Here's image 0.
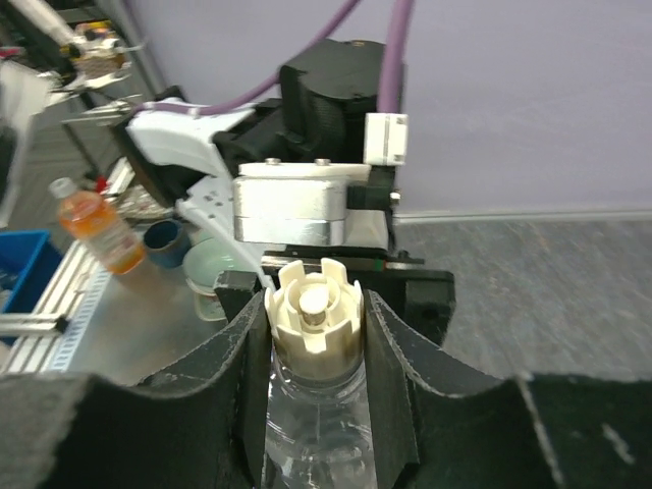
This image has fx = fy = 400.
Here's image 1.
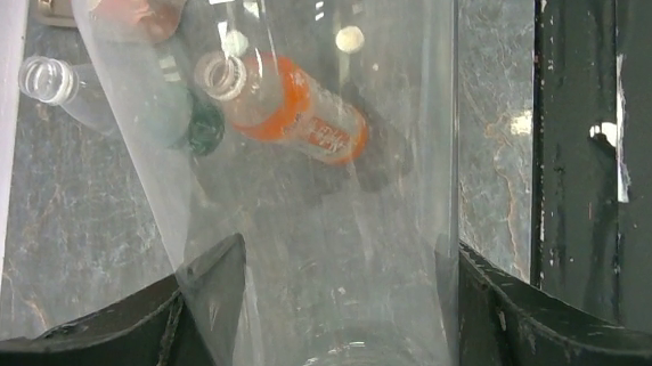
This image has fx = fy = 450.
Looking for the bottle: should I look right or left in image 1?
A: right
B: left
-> B
